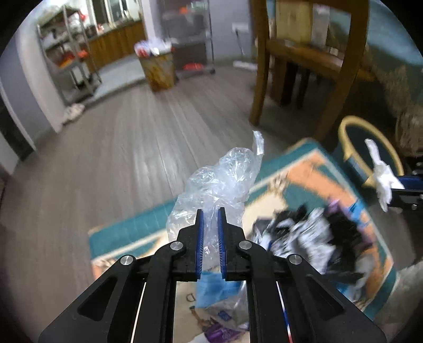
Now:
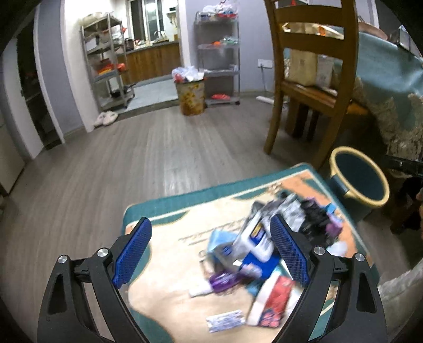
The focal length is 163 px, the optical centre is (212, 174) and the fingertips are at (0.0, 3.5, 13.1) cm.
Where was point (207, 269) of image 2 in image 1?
[201, 317]
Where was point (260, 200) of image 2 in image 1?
[264, 214]
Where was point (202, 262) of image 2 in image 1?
[193, 309]
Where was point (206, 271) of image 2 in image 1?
[200, 319]
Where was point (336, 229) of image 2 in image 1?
[366, 247]
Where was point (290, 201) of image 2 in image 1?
[314, 221]
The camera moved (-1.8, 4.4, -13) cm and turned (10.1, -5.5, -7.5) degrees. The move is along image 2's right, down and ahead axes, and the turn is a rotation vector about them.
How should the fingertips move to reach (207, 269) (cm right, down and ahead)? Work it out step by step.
Same point in image 1: (201, 317)
Lens distortion: too large to triangulate
Depth: about 25.4 cm
Right of the camera: about -0.7 cm
Down from the camera: about 17.0 cm
Offset = (right, down, depth) - fingertips = (-0.7, 17.0, 25.4) - (0.0, 3.5, 13.1) = (-0.7, 13.5, 12.3) cm
Between the fingers? no
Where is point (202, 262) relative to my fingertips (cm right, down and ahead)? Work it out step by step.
Same point in image 1: (193, 309)
Lens distortion: too large to triangulate
Depth: about 26.4 cm
Right of the camera: about -1.8 cm
Down from the camera: about 16.0 cm
Offset = (right, down, depth) - fingertips = (-1.8, 16.0, 26.4) - (0.0, 3.5, 13.1) = (-1.8, 12.5, 13.3) cm
Between the fingers? no
